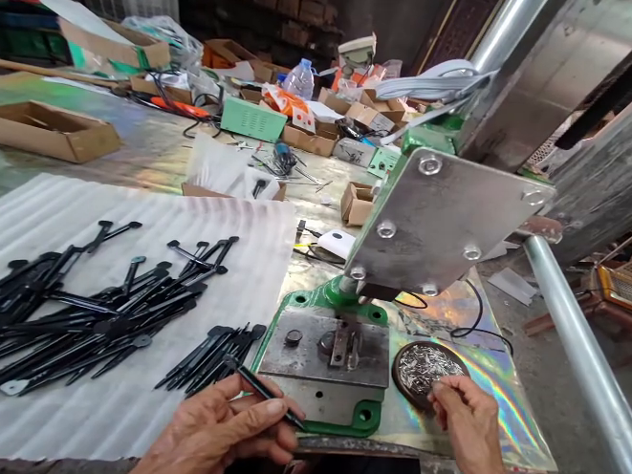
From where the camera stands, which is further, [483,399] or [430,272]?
[483,399]

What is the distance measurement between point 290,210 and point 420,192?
0.430 metres

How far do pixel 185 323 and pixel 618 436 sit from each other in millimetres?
433

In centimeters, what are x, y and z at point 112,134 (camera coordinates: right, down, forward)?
(-40.0, -27.2, 71.7)

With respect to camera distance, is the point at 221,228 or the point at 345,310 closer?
the point at 345,310

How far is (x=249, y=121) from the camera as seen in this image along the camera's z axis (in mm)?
925

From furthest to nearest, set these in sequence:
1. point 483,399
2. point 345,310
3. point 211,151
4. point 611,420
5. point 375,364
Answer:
point 211,151 → point 345,310 → point 375,364 → point 483,399 → point 611,420

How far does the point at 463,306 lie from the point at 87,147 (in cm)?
81.6

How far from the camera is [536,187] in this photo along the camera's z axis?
5.09 inches

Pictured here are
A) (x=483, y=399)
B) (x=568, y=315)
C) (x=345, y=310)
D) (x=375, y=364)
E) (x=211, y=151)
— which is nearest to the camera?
(x=568, y=315)

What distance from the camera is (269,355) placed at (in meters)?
0.347

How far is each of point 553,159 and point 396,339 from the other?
1.723 m

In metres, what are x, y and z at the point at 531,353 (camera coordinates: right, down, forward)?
(0.940, 0.684, 1.138)

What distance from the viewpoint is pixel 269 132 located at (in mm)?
944

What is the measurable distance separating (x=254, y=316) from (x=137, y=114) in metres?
0.834

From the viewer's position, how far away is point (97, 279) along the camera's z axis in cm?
45.3

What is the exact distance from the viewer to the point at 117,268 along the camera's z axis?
18.67 inches

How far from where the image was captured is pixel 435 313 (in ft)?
1.662

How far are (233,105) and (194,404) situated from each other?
94.1 cm

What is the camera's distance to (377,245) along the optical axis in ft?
0.611

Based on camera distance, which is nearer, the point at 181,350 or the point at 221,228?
the point at 181,350

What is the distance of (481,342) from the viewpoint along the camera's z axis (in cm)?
46.4

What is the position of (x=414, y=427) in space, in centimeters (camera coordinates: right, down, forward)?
(12.0, 31.1, 33.4)
